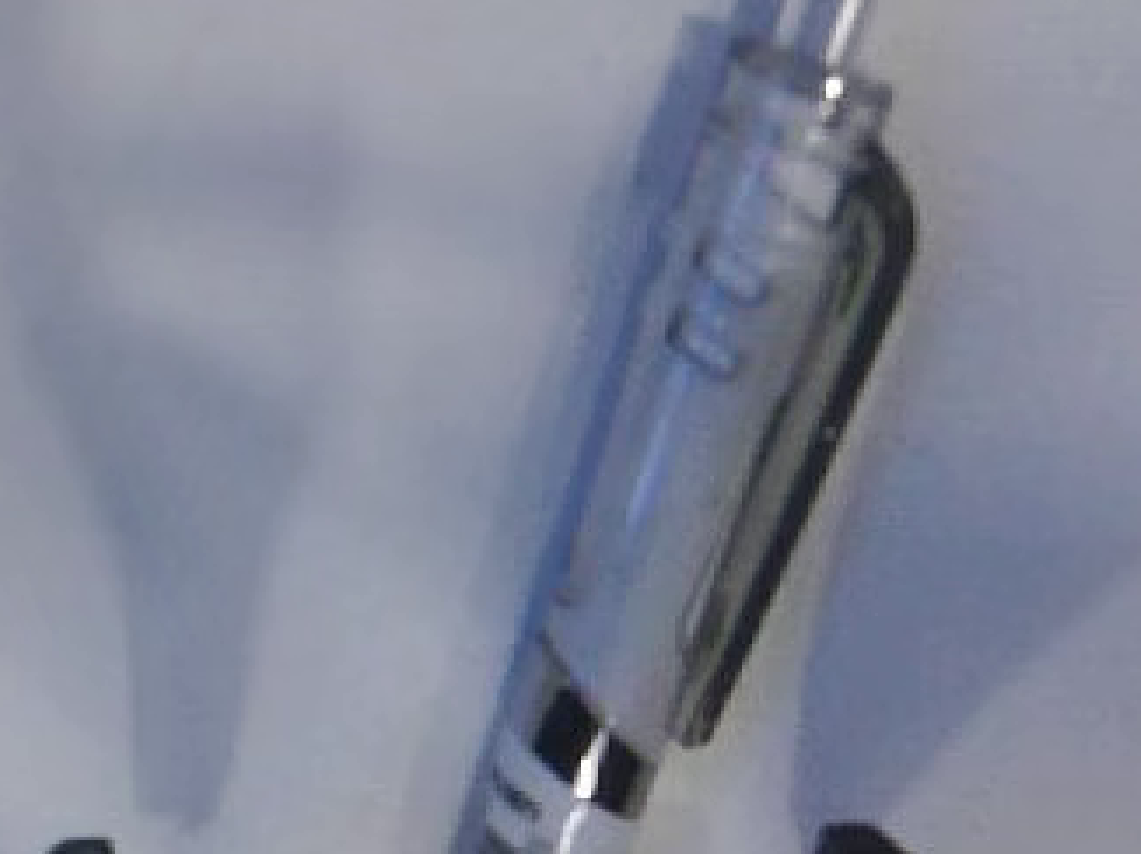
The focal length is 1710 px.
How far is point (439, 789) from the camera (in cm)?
13.2
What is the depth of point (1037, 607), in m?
0.123
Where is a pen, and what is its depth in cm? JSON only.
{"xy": [782, 246], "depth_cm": 10.6}
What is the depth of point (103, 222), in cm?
11.8
